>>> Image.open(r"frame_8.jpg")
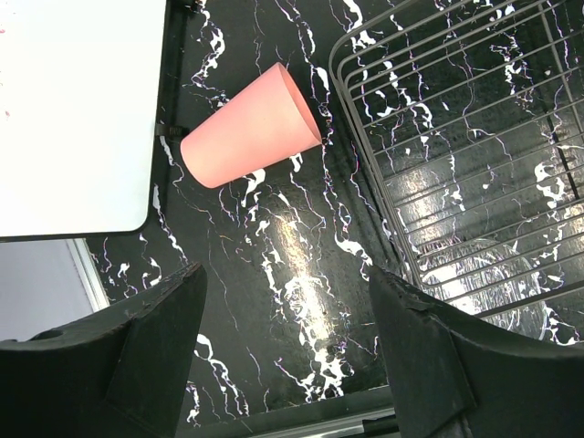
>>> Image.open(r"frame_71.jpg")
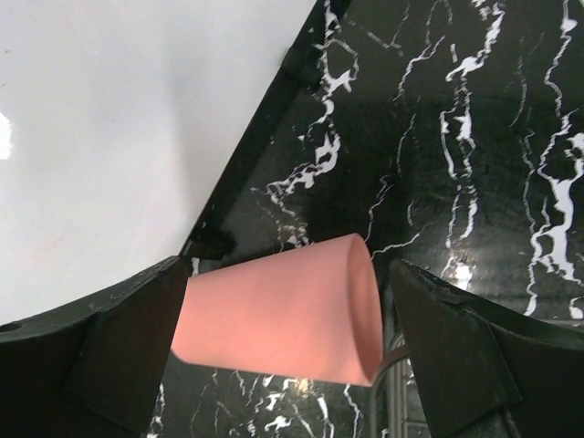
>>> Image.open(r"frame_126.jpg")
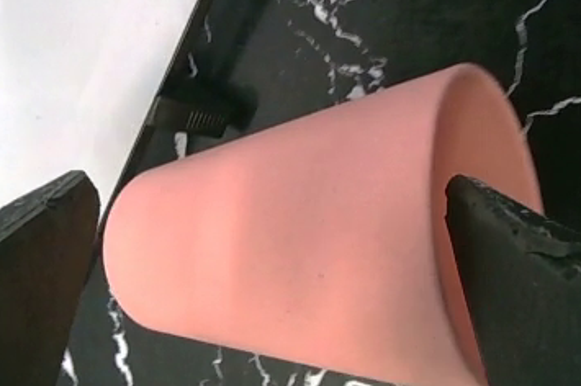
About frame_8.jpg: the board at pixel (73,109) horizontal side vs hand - Left
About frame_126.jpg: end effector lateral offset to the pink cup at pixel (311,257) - 1.0 centimetres to the right
